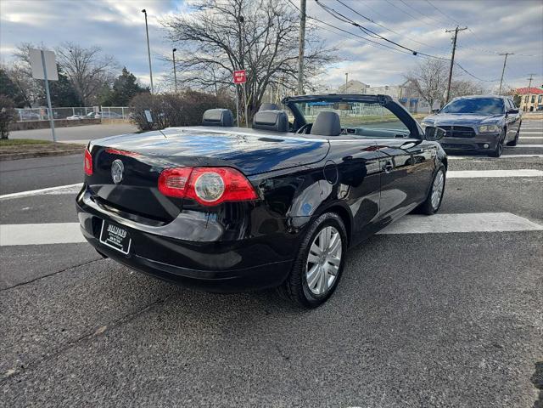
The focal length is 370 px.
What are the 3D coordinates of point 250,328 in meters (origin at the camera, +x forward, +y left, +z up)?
(2.43, 0.14, -0.82)

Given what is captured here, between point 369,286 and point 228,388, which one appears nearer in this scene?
point 228,388

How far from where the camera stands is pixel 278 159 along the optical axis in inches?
89.7

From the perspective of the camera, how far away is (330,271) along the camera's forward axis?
2.76 m

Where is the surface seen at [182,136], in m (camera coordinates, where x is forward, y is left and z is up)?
(2.76, 0.66, 0.51)

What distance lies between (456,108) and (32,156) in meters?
12.5

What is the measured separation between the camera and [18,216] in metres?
4.86

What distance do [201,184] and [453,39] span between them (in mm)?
49818

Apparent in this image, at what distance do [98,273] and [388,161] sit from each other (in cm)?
275

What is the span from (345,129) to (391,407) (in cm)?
278

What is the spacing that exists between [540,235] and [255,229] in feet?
12.6

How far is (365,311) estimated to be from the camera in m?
2.63

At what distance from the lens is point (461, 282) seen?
308cm

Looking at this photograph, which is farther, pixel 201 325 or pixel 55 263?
pixel 55 263

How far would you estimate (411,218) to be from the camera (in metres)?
4.89

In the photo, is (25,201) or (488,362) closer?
(488,362)

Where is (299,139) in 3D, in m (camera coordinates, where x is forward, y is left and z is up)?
(2.64, -0.20, 0.46)

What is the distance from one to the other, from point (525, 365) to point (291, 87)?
23.2 metres

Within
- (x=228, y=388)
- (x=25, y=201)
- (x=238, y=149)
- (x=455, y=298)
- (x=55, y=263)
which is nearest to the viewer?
(x=228, y=388)

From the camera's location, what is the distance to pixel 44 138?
63.8ft

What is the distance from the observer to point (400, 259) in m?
3.53

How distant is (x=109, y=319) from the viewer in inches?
98.7

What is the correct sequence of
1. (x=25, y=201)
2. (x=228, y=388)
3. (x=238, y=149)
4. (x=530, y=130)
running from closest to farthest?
(x=228, y=388)
(x=238, y=149)
(x=25, y=201)
(x=530, y=130)
